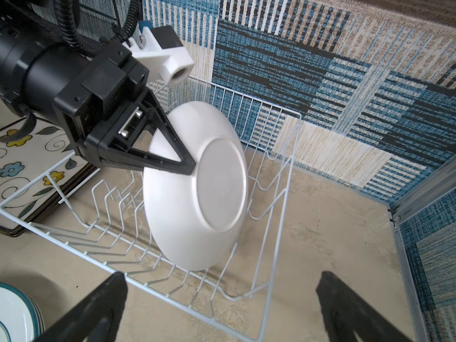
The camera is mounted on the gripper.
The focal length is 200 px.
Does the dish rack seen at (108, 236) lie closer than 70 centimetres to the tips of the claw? yep
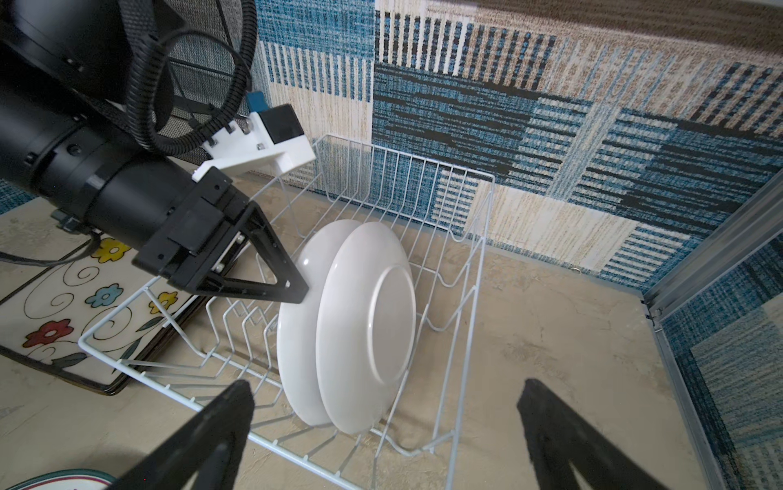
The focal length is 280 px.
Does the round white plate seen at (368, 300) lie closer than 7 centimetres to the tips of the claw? nope
